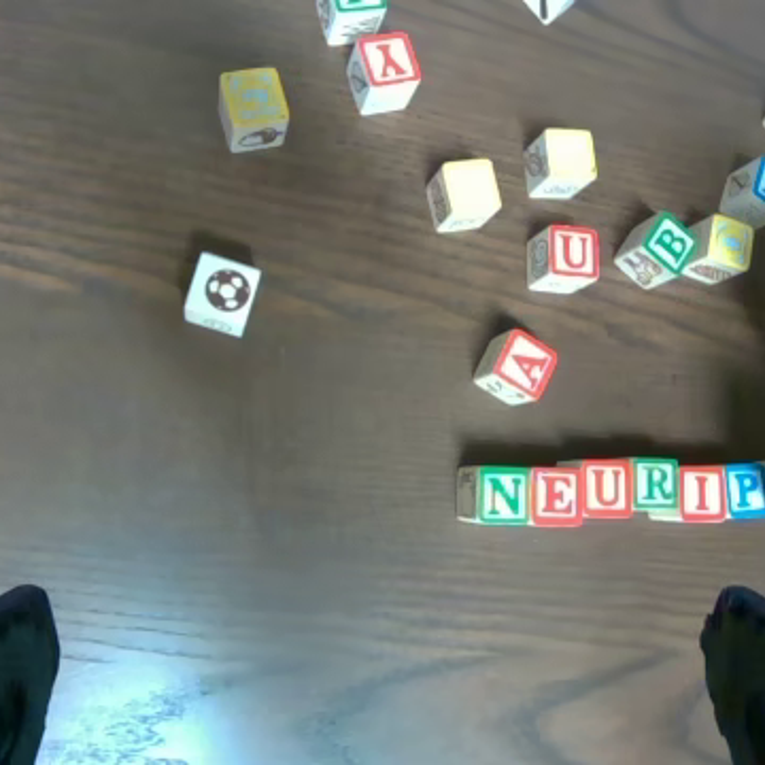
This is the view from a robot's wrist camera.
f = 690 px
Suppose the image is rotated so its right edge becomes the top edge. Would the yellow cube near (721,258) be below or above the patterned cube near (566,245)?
above

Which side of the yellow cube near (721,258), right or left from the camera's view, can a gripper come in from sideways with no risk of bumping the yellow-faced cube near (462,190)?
right

